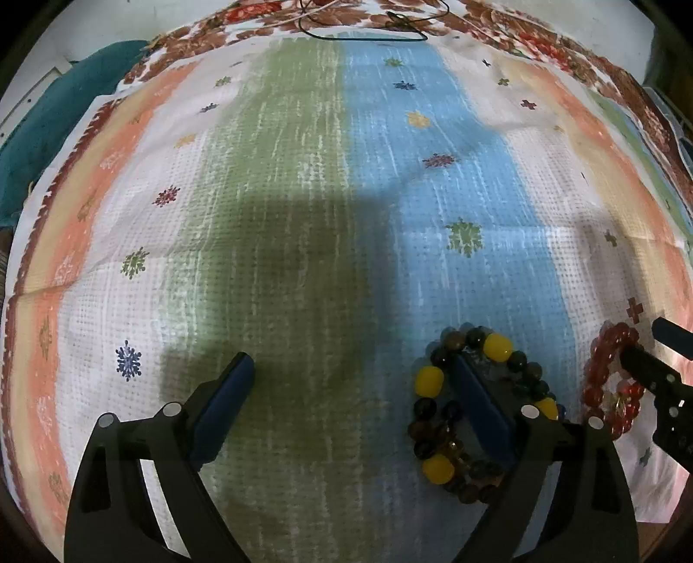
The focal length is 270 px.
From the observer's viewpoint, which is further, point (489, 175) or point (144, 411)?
point (489, 175)

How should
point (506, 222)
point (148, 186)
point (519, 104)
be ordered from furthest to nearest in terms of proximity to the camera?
point (519, 104) → point (148, 186) → point (506, 222)

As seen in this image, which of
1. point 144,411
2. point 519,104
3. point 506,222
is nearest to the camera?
point 144,411

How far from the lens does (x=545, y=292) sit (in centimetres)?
11.5

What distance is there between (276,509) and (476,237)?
0.532 feet

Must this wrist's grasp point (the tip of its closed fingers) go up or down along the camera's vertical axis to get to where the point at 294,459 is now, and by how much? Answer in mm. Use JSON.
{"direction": "down", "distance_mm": 37}

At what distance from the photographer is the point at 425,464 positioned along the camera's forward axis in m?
0.09

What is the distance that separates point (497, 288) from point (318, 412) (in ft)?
0.33

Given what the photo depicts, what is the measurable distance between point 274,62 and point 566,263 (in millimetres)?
346

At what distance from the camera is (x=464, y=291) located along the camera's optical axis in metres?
0.12

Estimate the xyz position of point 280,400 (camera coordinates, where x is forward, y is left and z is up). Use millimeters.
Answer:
(102, 30, -48)

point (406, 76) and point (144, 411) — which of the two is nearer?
point (144, 411)

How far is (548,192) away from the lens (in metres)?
0.14

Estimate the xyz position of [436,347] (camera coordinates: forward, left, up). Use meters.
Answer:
(0.110, -0.037, -0.027)

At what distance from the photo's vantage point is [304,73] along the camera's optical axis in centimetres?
20.4

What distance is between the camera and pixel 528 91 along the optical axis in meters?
0.21

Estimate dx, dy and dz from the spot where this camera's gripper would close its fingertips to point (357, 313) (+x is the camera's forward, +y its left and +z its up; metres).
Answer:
(-0.014, -0.003, 0.022)

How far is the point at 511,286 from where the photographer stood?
0.386 ft

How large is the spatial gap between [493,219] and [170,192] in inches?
8.23

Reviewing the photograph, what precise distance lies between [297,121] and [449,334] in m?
0.18

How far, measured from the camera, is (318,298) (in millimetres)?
119

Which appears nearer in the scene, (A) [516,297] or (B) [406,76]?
(A) [516,297]

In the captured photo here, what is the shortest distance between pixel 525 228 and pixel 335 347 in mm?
124

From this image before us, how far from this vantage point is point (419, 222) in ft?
0.43

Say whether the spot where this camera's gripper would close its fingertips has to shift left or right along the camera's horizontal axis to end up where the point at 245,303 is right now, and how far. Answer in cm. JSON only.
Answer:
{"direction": "left", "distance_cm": 4.9}

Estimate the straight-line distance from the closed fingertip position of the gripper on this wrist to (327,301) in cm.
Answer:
3.2

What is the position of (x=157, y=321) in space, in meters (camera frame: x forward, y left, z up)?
(0.112, 0.101, -0.019)
